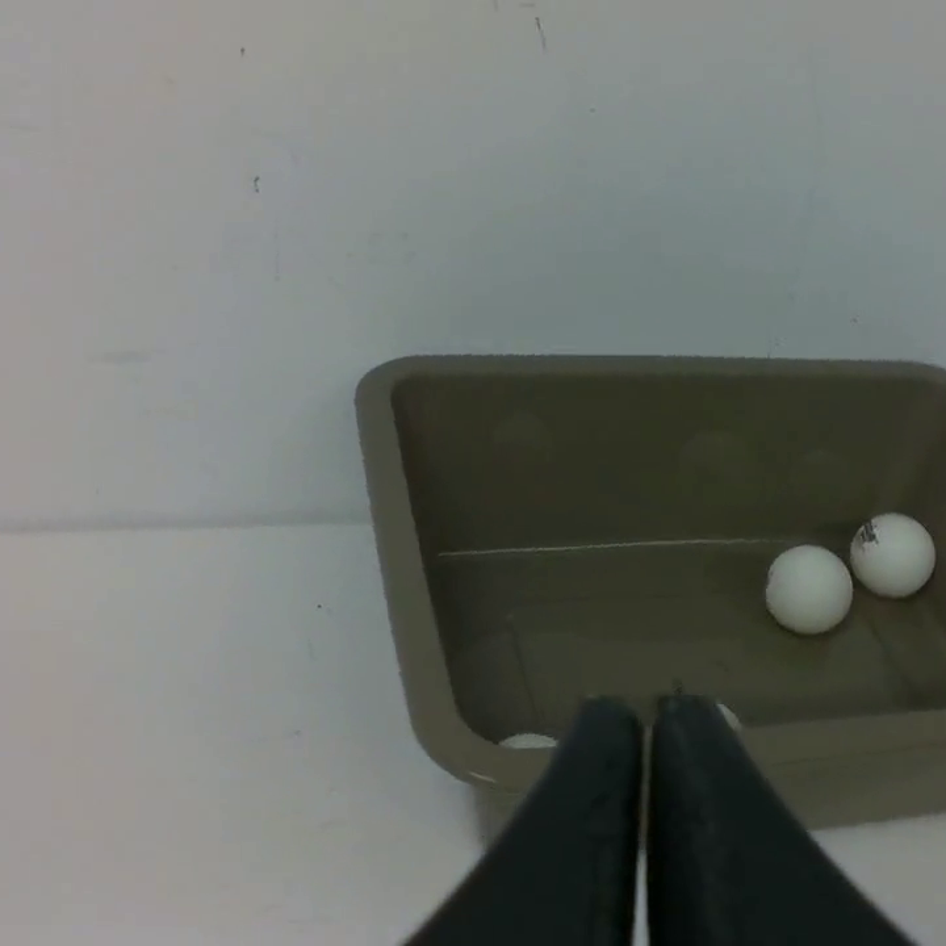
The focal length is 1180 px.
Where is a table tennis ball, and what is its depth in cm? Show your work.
Position in the image: (808, 582)
Opposite edges: (808, 545), (808, 633)
Apparent size = 633 − 545 = 88 px
Actual size ≈ 4.1 cm
Depth = focal length × actual size / apparent size = 1180 × 4.1 / 88 = 55.0 cm
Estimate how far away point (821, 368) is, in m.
0.549
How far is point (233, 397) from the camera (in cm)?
50.0
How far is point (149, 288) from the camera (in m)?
0.458
